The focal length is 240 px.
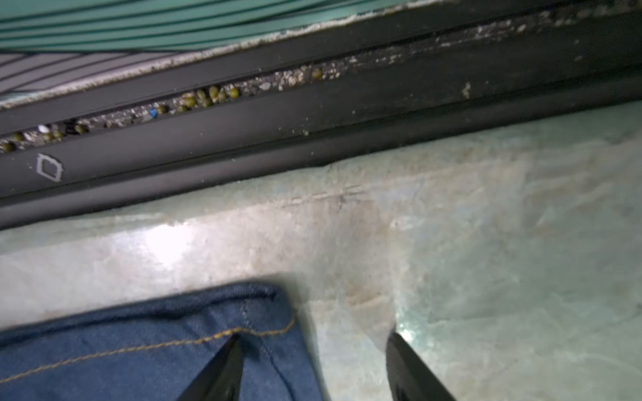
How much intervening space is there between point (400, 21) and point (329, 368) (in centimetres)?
14.1

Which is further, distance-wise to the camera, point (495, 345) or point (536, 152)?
point (495, 345)

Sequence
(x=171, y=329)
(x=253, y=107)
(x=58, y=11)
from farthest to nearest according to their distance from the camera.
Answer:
(x=253, y=107), (x=171, y=329), (x=58, y=11)

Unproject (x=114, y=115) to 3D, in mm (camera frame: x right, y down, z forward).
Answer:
(-107, -41, 121)

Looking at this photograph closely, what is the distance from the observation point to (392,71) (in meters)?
0.115

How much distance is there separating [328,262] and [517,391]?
0.100 metres

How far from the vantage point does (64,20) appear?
0.218 feet

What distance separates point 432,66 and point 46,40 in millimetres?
144

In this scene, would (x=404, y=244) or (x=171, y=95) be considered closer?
(x=404, y=244)

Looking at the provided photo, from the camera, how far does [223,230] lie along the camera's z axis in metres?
0.080

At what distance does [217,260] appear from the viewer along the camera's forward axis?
3.28 inches

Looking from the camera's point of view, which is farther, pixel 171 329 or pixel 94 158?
pixel 94 158

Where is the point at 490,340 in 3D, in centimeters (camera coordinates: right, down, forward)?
(6.6, 5.1, 9.4)

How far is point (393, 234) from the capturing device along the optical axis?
0.081 m

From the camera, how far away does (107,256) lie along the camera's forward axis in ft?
0.271

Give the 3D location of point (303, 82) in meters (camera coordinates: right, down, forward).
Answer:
(-0.009, -0.054, 0.118)

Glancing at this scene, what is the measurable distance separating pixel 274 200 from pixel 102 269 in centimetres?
6.9

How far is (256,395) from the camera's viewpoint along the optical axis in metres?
0.096

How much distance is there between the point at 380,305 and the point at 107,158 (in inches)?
5.90

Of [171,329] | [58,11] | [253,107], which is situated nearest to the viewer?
[58,11]

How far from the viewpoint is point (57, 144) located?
0.394 ft

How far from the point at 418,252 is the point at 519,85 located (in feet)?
0.302

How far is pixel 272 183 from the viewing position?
0.080 metres
